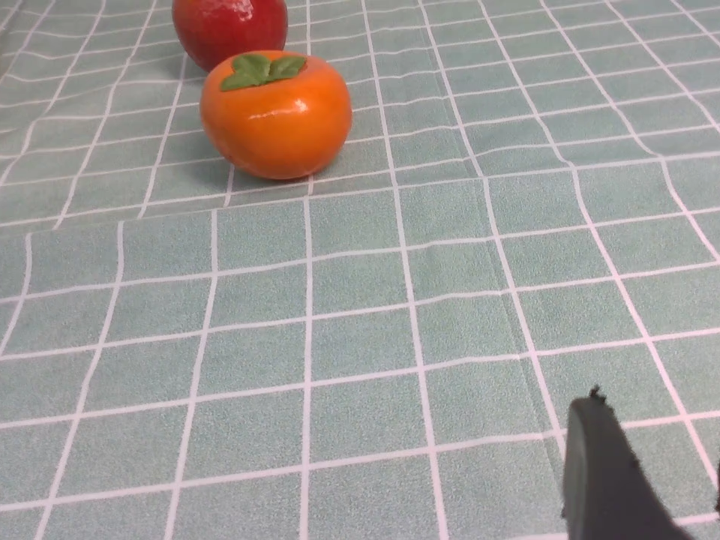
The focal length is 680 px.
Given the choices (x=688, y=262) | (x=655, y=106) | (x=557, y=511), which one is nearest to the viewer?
(x=557, y=511)

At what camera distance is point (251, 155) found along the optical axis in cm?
39.4

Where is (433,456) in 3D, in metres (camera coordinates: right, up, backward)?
(0.029, -0.074, -0.269)

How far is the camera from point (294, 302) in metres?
0.340

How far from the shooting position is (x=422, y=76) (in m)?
0.507

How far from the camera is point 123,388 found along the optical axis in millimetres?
309

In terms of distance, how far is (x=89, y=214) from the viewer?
41.2 centimetres

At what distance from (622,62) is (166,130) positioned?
0.331 meters

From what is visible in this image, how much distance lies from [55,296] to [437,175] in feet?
0.726

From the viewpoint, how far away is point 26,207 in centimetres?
42.2

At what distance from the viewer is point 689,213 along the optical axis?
0.359 metres

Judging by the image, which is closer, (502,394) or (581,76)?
(502,394)

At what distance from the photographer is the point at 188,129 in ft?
1.573

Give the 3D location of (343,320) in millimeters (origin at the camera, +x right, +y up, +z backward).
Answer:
(-8, -24, -328)

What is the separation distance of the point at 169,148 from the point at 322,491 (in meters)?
0.284

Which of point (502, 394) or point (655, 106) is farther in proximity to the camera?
point (655, 106)

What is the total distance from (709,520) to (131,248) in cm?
30.5

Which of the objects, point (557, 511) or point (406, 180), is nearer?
point (557, 511)

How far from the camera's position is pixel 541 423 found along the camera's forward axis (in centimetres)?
27.4

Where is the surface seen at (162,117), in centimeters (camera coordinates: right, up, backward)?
(-14.1, 10.9, -49.5)

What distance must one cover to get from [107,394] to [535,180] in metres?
0.255

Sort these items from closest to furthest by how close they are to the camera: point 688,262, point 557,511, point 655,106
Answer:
1. point 557,511
2. point 688,262
3. point 655,106
